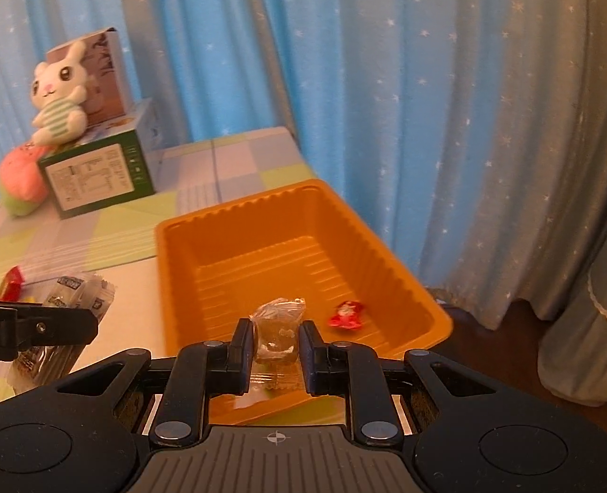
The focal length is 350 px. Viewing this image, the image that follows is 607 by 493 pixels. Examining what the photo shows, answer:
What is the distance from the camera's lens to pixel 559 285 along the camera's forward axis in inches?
40.42

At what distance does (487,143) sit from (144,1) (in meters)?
0.92

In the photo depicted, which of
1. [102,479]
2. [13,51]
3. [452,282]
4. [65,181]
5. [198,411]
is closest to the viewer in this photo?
[102,479]

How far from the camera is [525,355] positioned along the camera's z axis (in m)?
1.08

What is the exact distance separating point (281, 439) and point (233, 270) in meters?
0.38

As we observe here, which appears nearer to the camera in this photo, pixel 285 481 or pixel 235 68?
pixel 285 481

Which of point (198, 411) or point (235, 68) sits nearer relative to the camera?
point (198, 411)

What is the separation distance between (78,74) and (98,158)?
16.8cm

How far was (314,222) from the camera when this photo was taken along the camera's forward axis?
45.0 cm

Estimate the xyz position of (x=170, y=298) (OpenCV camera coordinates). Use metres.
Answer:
(-0.119, 0.048, 0.302)

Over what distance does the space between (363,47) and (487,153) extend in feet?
1.47

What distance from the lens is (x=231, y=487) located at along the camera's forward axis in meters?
0.04

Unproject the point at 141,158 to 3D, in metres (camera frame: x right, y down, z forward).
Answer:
(-0.273, -0.149, 0.543)

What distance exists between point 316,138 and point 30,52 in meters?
0.86

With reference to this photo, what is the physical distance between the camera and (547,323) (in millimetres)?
1159

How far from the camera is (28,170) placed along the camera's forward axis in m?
0.54

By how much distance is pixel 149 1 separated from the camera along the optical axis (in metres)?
0.58

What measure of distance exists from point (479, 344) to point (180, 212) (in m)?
1.12

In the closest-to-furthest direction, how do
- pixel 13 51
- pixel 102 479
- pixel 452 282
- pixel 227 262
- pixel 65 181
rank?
1. pixel 102 479
2. pixel 227 262
3. pixel 65 181
4. pixel 13 51
5. pixel 452 282

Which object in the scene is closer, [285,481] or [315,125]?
[285,481]

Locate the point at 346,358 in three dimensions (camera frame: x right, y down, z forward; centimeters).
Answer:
(1.2, 3.1, 9.6)

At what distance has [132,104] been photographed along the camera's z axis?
0.68 meters

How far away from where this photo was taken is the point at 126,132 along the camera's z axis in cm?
51.0
